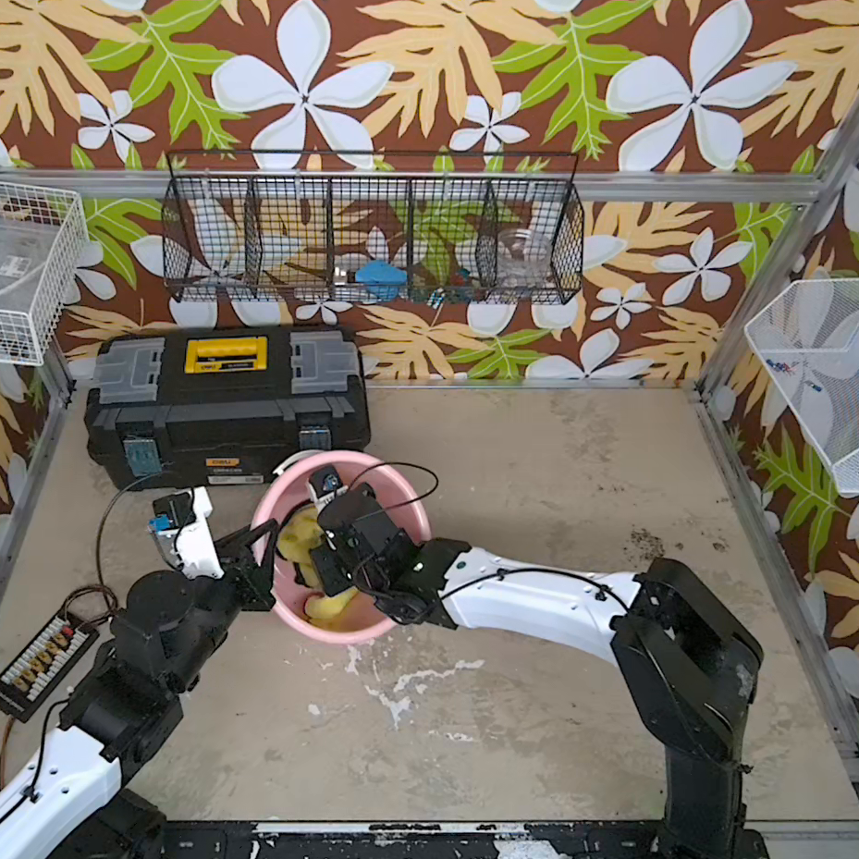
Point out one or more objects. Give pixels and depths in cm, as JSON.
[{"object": "black connector board with wires", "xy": [22, 687], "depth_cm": 87.0}, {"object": "blue object in black basket", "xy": [384, 278], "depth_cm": 96.3}, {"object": "black plastic toolbox", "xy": [210, 403], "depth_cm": 96.6}]
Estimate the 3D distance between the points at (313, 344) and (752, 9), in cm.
68.1
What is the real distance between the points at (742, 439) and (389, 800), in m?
0.869
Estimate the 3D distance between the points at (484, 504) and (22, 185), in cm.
81.5
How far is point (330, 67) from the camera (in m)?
0.844
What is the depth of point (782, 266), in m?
1.053
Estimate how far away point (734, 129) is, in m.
0.909
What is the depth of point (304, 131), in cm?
91.1
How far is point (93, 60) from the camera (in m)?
0.839
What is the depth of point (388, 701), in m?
0.874
